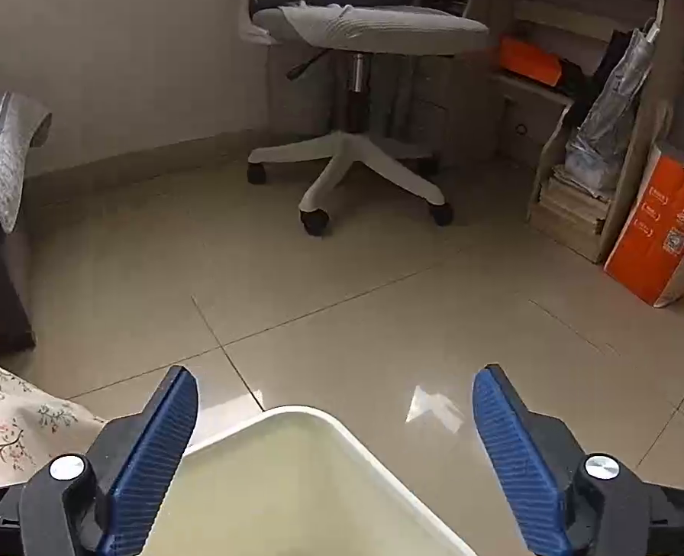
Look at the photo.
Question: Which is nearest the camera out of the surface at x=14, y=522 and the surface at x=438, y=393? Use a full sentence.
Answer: Between the surface at x=14, y=522 and the surface at x=438, y=393, the one more in the foreground is the surface at x=14, y=522.

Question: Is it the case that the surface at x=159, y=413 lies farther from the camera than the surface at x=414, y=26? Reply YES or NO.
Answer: NO

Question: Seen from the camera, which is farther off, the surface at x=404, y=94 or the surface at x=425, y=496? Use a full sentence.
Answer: Depth comparison of the surface at x=404, y=94 and the surface at x=425, y=496: the farther is the surface at x=404, y=94.

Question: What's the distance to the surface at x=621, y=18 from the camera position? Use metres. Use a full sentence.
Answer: The estimated depth of the surface at x=621, y=18 from the camera is 1.006m.

